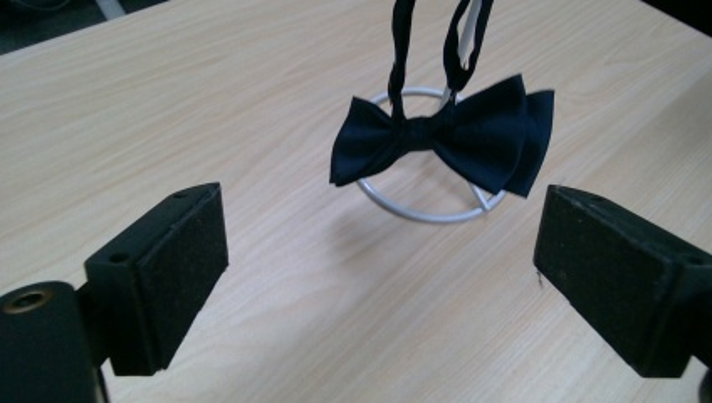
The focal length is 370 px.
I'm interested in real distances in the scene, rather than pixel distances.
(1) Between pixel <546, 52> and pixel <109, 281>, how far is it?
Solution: 43.4 cm.
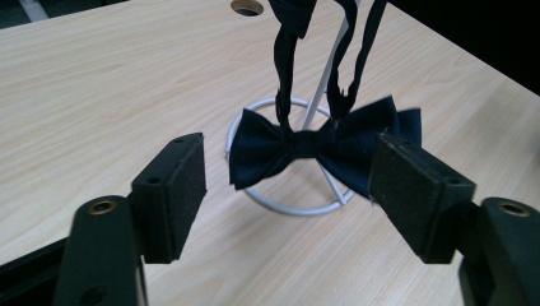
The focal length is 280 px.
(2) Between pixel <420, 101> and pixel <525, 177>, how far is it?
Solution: 14.1 cm.
